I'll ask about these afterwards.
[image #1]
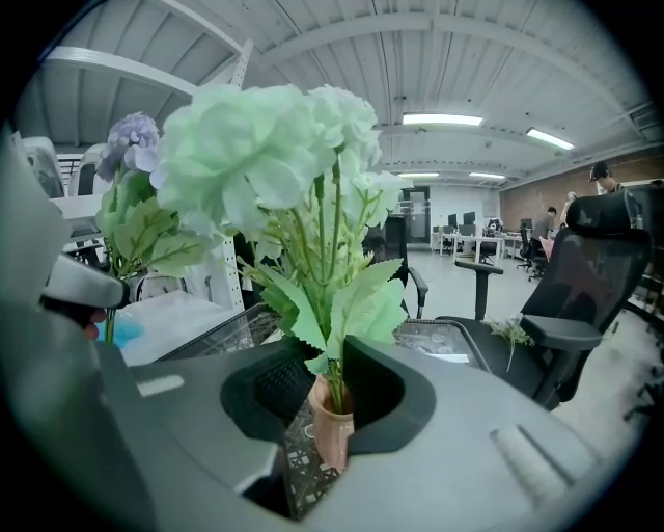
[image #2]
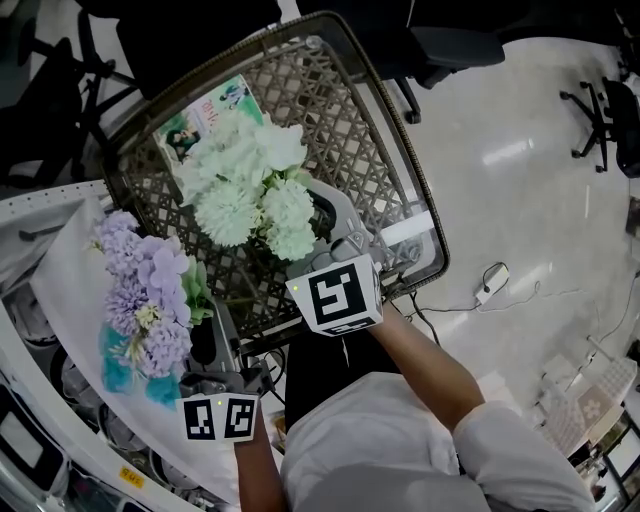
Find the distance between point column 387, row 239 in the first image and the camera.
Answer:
1.00 meters
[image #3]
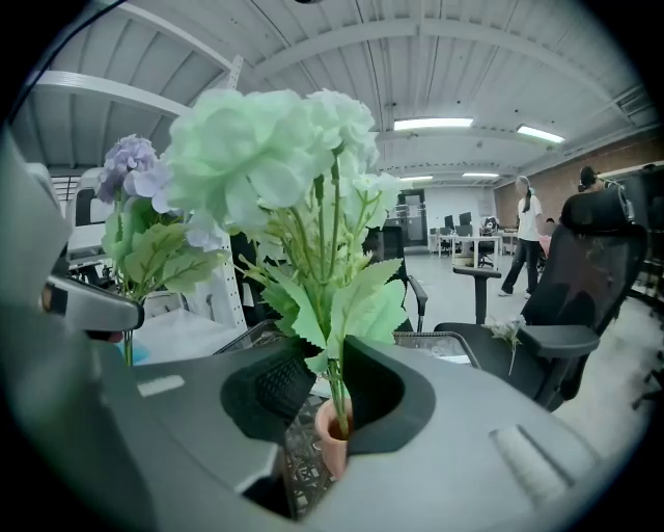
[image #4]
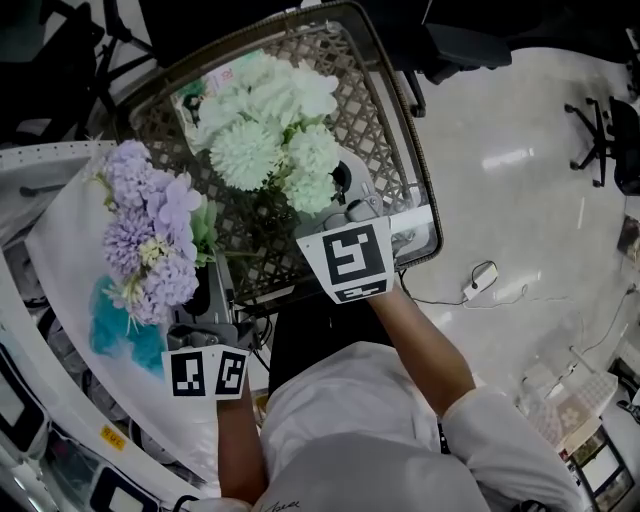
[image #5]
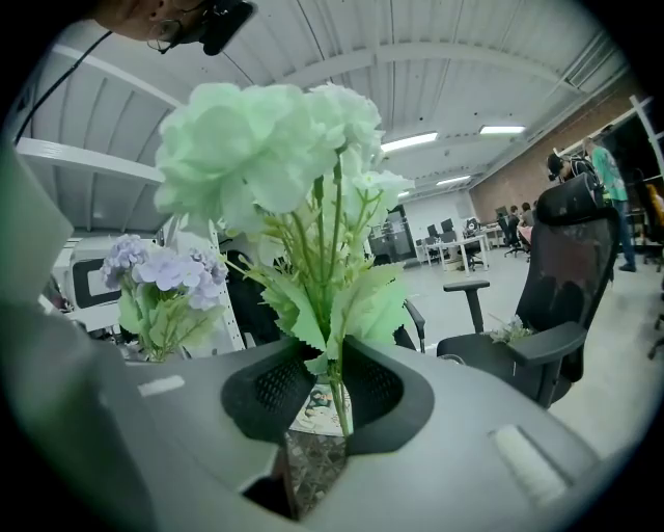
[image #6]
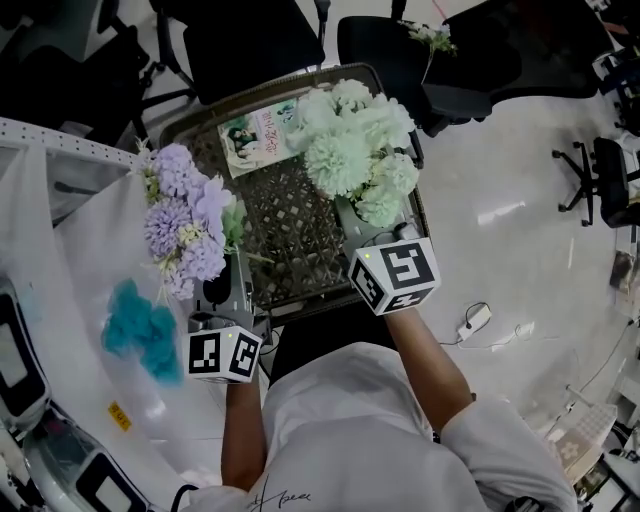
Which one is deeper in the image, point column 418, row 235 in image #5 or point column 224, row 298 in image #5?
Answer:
point column 418, row 235 in image #5
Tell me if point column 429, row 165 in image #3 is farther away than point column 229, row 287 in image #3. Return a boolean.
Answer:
true
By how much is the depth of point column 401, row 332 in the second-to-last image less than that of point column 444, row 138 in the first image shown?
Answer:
1.52 meters
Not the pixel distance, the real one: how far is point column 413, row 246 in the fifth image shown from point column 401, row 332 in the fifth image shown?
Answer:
4.32 meters
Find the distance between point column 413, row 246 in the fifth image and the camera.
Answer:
4.62 meters
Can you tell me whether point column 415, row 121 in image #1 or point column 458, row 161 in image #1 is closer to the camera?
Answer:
point column 415, row 121 in image #1
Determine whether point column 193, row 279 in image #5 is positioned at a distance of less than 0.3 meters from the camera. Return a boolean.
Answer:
true
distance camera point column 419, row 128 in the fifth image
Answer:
2.09 meters
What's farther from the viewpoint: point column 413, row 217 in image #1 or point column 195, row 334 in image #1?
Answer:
point column 413, row 217 in image #1
